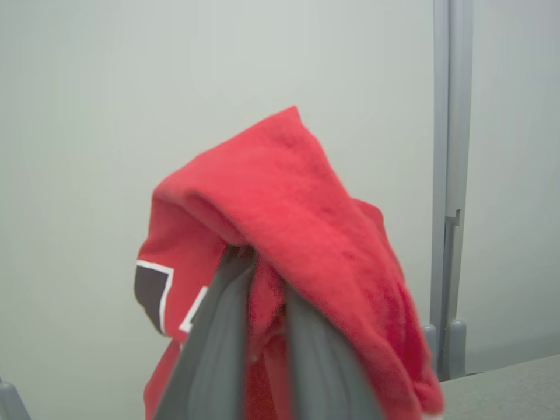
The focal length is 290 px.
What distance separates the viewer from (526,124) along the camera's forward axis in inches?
21.33

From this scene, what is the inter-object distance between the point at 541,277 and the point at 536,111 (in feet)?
1.20

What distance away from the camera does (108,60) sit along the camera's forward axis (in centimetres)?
46.1

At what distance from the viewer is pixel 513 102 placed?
0.53 metres

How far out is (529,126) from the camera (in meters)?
0.54

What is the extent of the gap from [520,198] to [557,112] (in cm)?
17.6

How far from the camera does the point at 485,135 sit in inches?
21.42

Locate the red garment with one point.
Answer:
(278,192)

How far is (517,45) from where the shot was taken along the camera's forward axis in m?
0.50

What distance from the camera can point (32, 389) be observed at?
61.5 centimetres

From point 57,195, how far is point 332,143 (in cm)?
52.3

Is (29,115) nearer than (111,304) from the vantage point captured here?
Yes

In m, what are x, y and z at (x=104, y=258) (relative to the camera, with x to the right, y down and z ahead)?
(-0.347, 0.096, 0.553)

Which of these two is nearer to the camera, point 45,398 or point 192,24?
point 192,24

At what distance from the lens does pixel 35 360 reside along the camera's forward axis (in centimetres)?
61.0

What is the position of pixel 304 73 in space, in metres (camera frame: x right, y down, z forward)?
(0.043, -0.239, 0.493)

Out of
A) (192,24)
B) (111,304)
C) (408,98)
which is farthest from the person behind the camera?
(111,304)

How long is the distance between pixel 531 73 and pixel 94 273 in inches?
36.58
